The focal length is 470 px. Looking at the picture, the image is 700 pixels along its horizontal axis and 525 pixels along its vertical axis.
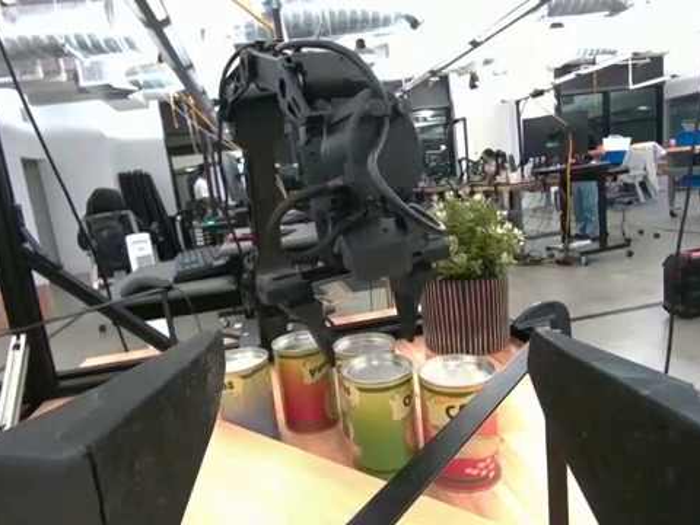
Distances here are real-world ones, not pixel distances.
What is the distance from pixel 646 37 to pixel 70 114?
620.2 cm

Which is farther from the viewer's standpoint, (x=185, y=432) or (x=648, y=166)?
(x=648, y=166)

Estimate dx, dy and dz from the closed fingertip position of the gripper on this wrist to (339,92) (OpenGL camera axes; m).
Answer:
(-0.018, 0.164, -0.294)

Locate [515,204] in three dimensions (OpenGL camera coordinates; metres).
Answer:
(1.727, 0.601, -4.957)

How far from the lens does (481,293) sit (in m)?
0.669

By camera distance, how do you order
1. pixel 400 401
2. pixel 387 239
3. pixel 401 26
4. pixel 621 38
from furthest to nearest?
pixel 621 38
pixel 401 26
pixel 400 401
pixel 387 239

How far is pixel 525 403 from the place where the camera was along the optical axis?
1.771ft

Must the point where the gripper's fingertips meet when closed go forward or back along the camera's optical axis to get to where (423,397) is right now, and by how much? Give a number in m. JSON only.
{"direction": "forward", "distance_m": 0.302}

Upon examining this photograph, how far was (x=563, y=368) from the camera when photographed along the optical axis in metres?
0.093

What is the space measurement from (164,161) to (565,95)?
14.839 feet

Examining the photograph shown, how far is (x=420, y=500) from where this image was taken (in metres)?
0.326

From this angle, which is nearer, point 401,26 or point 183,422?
point 183,422

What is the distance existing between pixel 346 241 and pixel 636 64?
6328mm

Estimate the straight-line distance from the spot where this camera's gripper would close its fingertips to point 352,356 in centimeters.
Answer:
38.0

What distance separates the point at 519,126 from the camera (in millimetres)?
4662

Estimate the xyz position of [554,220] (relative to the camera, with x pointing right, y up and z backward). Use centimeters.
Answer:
(218.4, 44.3, -506.1)

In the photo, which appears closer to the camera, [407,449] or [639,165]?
[407,449]

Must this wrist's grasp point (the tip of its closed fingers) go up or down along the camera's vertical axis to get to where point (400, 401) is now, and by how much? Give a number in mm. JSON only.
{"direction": "down", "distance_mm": 107}

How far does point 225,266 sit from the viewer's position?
3.765 ft

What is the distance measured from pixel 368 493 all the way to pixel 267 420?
0.650 ft

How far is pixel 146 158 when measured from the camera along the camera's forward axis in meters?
4.981

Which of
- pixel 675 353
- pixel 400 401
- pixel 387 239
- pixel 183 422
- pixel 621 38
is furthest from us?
pixel 621 38

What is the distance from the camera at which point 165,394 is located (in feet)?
0.249

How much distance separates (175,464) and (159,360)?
0.018 metres

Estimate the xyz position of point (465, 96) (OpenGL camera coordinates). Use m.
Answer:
(1.308, 1.870, -5.355)

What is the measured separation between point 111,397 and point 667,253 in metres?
5.403

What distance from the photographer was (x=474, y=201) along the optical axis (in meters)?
0.682
